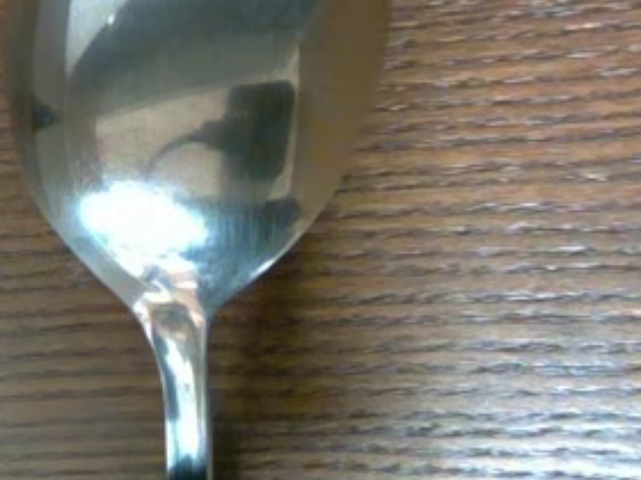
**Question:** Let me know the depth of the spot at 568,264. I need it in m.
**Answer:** 0.092 m

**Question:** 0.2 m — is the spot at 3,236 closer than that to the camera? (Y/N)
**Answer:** Y

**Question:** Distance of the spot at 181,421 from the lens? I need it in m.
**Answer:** 0.088 m

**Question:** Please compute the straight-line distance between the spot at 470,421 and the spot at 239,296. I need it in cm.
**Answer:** 3.2 cm

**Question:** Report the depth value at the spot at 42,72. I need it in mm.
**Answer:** 80 mm

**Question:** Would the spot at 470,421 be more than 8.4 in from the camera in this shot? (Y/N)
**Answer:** N

